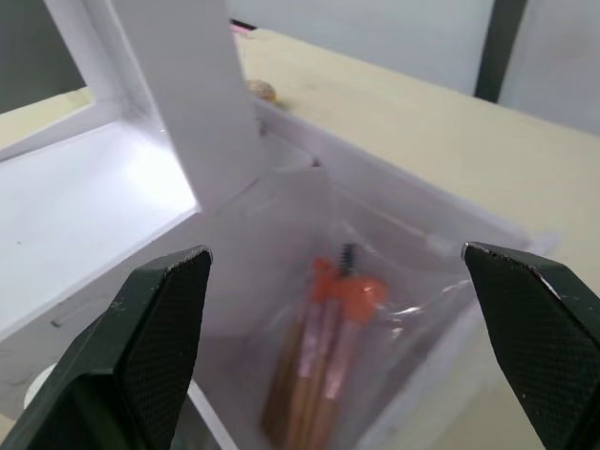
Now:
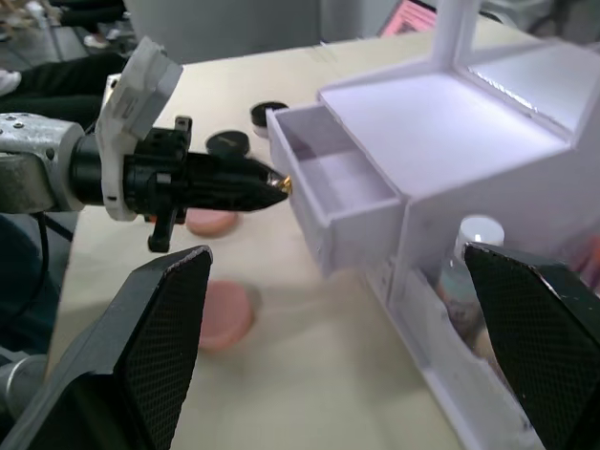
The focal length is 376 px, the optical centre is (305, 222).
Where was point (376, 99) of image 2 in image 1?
[14, 180]
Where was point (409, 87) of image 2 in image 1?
[70, 148]
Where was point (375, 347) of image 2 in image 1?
out of view
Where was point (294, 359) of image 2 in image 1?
out of view
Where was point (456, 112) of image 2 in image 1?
[110, 174]
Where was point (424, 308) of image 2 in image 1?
out of view
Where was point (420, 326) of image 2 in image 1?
out of view
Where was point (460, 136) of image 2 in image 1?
[92, 217]
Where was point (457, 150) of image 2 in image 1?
[73, 246]
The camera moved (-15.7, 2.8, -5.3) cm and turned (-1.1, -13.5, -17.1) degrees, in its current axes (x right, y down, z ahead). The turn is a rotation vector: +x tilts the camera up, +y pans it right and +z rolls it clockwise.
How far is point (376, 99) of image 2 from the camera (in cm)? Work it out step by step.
In image 1: (14, 180)
Lens distortion: small
Corrected for the turn = (14, 180) rotated by (1.1, 13.5, 17.1) degrees = (156, 117)
Disparity in x = 156 - 376 = -220 px
Pixels from centre = 156 - 305 = -149 px
Depth = (focal length * move right - pixels from centre * move ahead) / disparity = (376 * (-15.7) - (-149) * (-5.3)) / (-220) = (-5903.2 - 789.7) / (-220) = -6692.9 / (-220) = 30.4 cm
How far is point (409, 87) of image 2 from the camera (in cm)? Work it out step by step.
In image 1: (70, 148)
Lens distortion: small
Corrected for the turn = (70, 148) rotated by (1.1, 13.5, 17.1) degrees = (206, 101)
Disparity in x = 206 - 409 = -203 px
Pixels from centre = 206 - 305 = -99 px
Depth = (focal length * move right - pixels from centre * move ahead) / disparity = (376 * (-15.7) - (-99) * (-5.3)) / (-203) = (-5903.2 - 524.7) / (-203) = -6427.9 / (-203) = 31.7 cm
